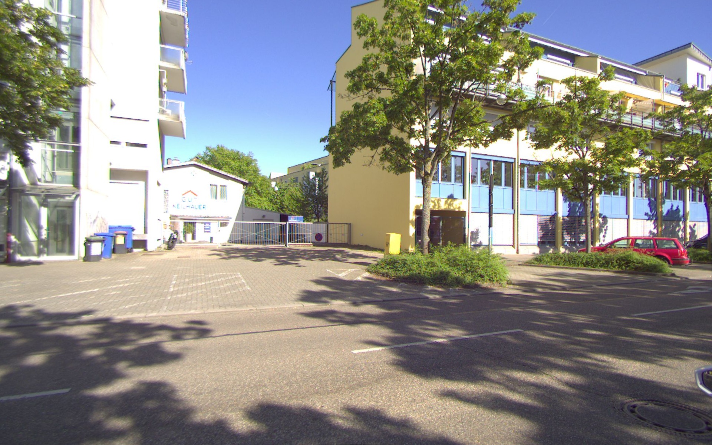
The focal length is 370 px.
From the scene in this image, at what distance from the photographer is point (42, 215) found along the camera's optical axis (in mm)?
13993

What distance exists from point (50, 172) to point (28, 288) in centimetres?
1095

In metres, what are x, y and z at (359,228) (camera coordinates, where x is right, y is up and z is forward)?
(0.07, -0.21, 26.45)

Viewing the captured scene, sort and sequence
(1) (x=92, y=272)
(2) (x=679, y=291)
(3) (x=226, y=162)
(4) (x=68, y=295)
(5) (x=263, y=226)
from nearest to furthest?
(4) (x=68, y=295) → (2) (x=679, y=291) → (1) (x=92, y=272) → (5) (x=263, y=226) → (3) (x=226, y=162)

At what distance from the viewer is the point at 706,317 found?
6795 millimetres

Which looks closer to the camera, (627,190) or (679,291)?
(679,291)

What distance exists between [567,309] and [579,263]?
10.3m

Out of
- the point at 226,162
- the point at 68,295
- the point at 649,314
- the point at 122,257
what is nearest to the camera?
the point at 649,314

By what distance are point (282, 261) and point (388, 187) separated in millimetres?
9709

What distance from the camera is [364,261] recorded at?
15.5 metres

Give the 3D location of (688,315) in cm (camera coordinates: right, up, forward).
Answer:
(621, -164, 688)

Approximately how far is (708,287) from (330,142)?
12659 millimetres

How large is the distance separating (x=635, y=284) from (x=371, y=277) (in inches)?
344

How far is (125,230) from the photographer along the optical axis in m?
18.3

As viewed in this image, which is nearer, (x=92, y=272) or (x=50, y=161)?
(x=92, y=272)

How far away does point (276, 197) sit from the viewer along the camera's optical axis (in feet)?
181

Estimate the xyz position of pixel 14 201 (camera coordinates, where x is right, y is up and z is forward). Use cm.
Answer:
(-1279, 83, 1358)

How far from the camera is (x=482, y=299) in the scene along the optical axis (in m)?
8.88

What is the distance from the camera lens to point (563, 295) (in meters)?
9.52

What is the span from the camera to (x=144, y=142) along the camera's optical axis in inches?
763

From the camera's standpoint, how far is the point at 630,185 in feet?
96.4

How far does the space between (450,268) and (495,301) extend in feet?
9.19
